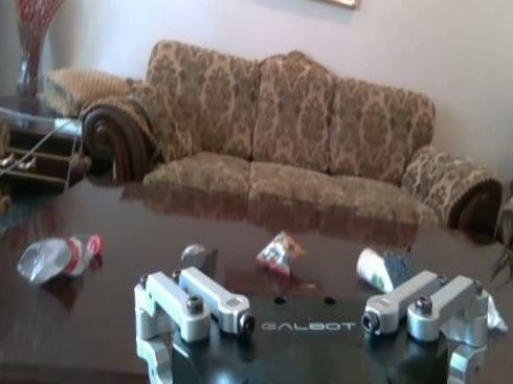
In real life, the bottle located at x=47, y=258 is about 18.6 cm long.
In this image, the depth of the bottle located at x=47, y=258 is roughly 65.9 cm.
